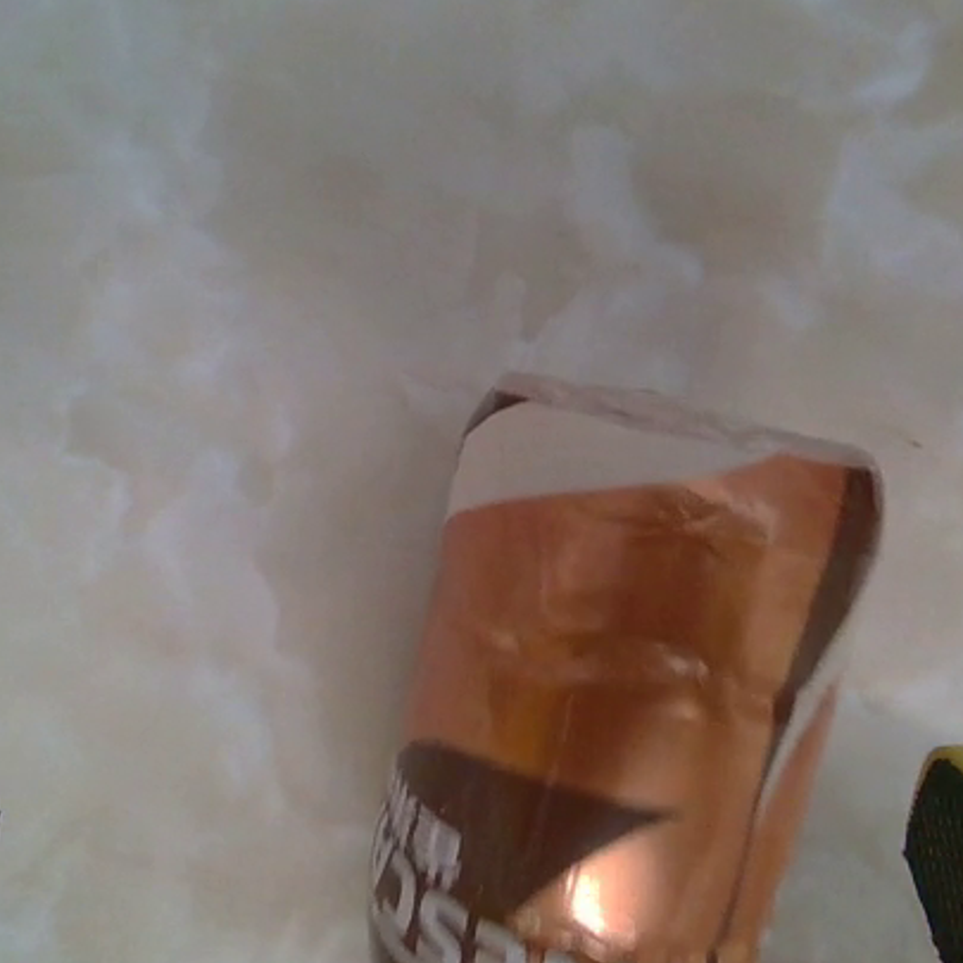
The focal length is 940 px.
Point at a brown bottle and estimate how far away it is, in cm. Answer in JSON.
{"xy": [655, 567], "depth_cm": 10.6}
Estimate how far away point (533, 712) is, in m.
0.110
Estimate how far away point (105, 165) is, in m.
0.157
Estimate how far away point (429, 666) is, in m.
0.122
